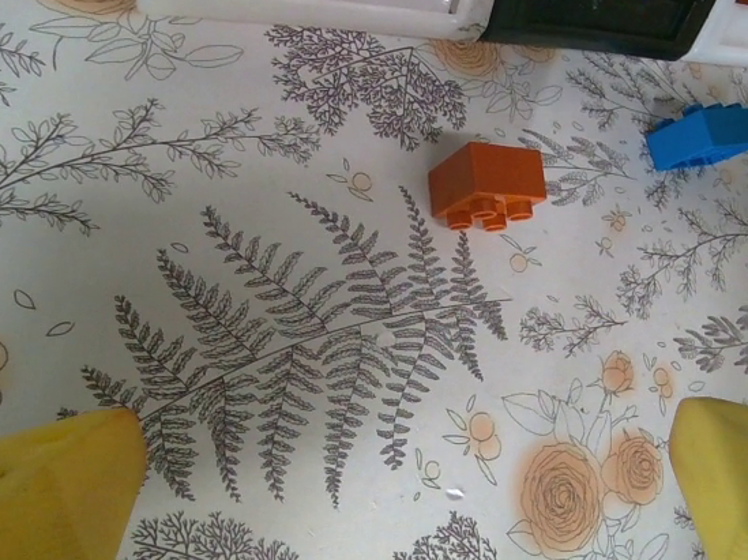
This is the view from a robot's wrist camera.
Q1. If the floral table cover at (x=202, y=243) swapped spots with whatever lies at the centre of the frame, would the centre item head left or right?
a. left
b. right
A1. a.

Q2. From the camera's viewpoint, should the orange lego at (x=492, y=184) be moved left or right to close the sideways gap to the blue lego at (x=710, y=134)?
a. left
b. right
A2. b.

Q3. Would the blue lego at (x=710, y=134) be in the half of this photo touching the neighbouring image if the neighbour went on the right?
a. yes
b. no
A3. a.

